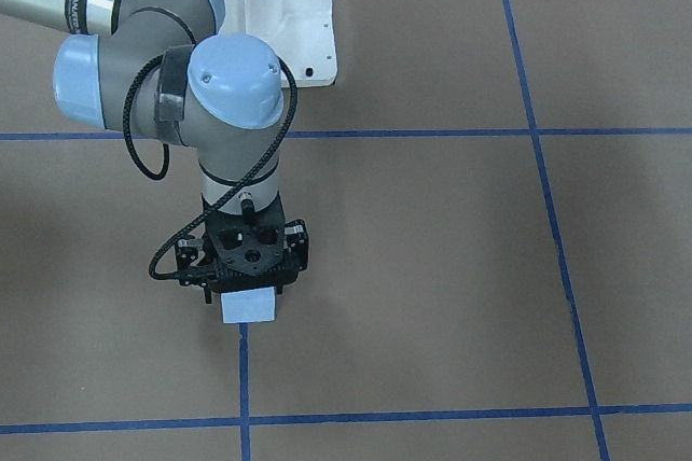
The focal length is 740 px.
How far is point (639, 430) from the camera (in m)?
0.850
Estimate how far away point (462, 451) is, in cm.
83.2
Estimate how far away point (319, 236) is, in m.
0.934
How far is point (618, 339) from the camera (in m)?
0.898
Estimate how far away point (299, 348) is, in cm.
87.6
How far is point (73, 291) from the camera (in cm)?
88.8
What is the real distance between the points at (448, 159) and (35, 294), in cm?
56.1
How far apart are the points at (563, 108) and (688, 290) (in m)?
0.306
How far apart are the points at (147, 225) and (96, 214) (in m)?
0.065
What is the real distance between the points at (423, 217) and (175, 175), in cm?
32.6
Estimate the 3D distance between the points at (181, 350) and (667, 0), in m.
0.917
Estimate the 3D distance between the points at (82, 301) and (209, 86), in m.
0.385
